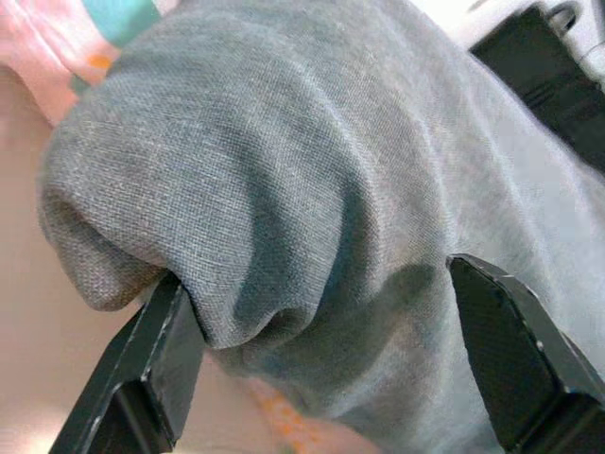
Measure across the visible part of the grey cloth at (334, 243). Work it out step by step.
Physical size ≈ 14.8 cm
Endpoints: (267, 380), (440, 31)
Size in pixels = √((440 - 267)² + (380 - 31)²) = 390 px
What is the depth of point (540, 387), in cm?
7.2
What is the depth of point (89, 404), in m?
0.06
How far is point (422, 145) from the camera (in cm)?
11.5
